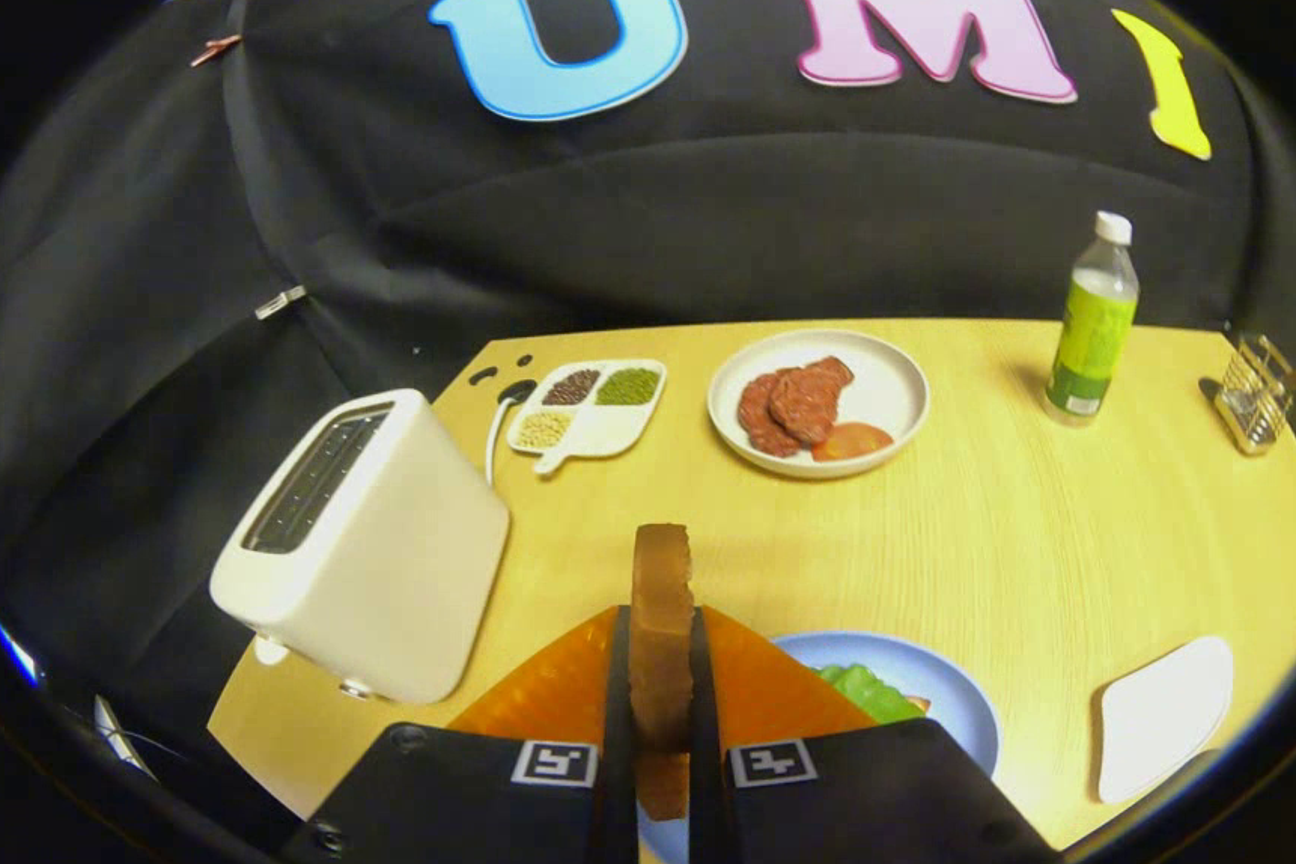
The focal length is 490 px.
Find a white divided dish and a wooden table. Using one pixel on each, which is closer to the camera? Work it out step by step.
White divided dish: pixel (632, 425), depth ≈ 45.4 cm
Wooden table: pixel (1046, 538), depth ≈ 26.6 cm
Depths: 26.6 < 45.4
Answer: wooden table
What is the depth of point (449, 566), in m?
0.286
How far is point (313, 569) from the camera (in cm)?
18.2
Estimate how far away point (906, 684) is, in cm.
20.8
